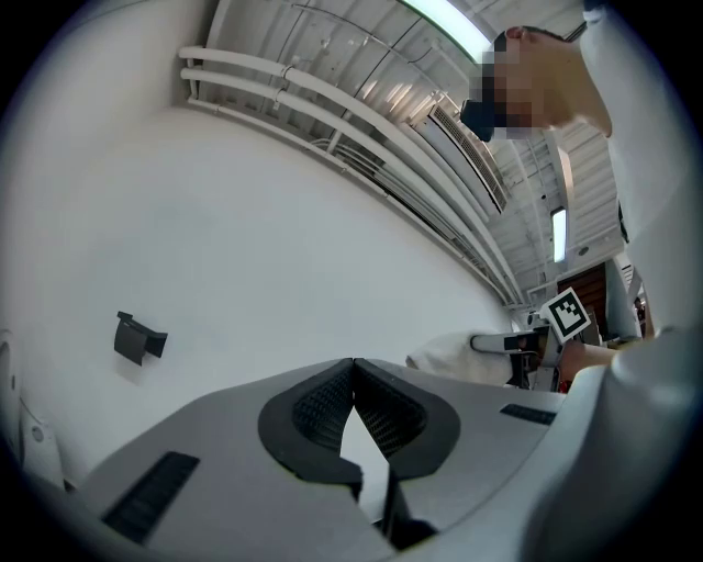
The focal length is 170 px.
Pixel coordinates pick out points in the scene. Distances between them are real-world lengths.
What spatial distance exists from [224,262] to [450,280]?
2.23 meters

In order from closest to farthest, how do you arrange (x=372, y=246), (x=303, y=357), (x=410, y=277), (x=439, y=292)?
(x=303, y=357)
(x=372, y=246)
(x=410, y=277)
(x=439, y=292)

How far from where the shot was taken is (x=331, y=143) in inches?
46.22

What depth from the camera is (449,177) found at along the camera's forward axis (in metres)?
1.32

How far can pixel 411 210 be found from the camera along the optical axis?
5.572ft

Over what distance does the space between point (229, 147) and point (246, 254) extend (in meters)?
0.92

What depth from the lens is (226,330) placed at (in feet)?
1.96

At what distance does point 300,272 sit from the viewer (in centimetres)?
88.0

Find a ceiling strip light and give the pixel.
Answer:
(450, 19)

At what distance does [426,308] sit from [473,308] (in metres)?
1.35

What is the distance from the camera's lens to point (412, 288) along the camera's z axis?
1.38 m

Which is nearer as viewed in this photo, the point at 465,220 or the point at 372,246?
the point at 372,246

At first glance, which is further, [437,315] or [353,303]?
[437,315]

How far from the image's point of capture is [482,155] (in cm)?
124.5

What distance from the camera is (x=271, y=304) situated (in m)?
0.74

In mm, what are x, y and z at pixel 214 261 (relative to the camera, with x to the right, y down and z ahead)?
(-643, -77, 650)

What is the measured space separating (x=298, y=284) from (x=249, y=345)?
37.9 centimetres

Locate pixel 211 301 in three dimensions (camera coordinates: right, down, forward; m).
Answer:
(-0.612, 0.103, 0.596)
